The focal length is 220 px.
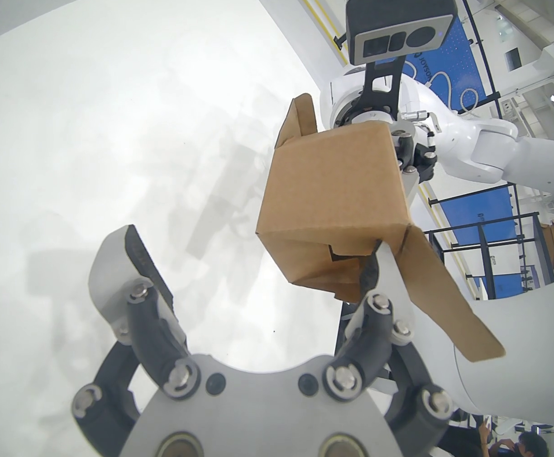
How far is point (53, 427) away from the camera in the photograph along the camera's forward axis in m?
0.127

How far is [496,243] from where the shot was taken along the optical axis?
274.3 cm

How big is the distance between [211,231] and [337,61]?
9.146 ft

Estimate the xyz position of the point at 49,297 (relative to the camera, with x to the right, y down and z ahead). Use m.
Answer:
(-0.177, 0.053, 0.147)

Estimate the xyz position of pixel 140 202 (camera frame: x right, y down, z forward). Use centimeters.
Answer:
(-14.0, -2.6, 21.3)

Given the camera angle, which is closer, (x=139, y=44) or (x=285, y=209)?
(x=285, y=209)

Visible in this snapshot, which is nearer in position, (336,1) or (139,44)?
(139,44)

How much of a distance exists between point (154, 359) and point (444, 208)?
4118 mm

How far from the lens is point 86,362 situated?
154 millimetres

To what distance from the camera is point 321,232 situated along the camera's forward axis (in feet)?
0.397

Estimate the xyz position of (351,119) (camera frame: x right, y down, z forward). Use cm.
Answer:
(8.0, -11.6, 23.5)

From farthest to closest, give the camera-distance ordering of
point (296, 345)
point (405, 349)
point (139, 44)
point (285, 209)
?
point (296, 345), point (139, 44), point (285, 209), point (405, 349)

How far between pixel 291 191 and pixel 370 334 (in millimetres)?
90

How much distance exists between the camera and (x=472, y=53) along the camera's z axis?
6.542ft

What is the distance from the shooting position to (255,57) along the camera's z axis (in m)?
0.392

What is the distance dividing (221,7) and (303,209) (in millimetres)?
448

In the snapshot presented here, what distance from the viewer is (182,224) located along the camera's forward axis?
0.787ft

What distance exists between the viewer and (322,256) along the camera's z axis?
15.2 centimetres

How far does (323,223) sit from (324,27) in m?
3.015

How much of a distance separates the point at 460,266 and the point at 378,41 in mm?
4636

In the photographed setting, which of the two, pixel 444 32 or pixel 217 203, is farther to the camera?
pixel 217 203

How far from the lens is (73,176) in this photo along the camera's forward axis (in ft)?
0.574

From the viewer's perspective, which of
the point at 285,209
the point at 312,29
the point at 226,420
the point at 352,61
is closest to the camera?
the point at 226,420
